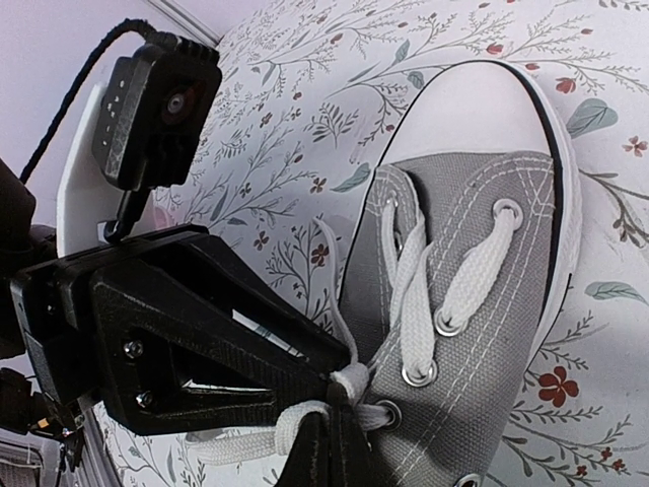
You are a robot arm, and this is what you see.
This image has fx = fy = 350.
[request] How far is the spot at pixel (213, 380) from me, looking through this camera? Reply in plain English.
[reply] The spot at pixel (213, 380) sits about 12.1 centimeters away.
[request] please estimate depth for the spot at pixel (340, 229)
Reply in plain English.
[reply] I'd say 19.0 centimeters.
[request] Please report the distance between the lens and the spot at pixel (196, 187). Reply in plain English.
[reply] Around 35.1 centimeters.
[request] Depth to the spot at pixel (96, 401), please. Reply in plain English.
[reply] The depth is 10.5 centimeters.
[request] The spot at pixel (212, 247) and the spot at pixel (446, 401): which of them is farther from the lens? Reply in plain English.
[reply] The spot at pixel (212, 247) is further away.
[request] How far away from the viewer does the spot at pixel (568, 192) sit? Reply in plain English.
[reply] About 8.9 centimeters.
[request] In the actual world, the spot at pixel (568, 192) is how far from the spot at pixel (340, 229)? Reply in plain English.
[reply] I get 12.1 centimeters.
[request] What's the straight distance from the spot at pixel (213, 380) over to the spot at pixel (446, 401)? Reply in plain English.
[reply] My estimate is 8.7 centimeters.
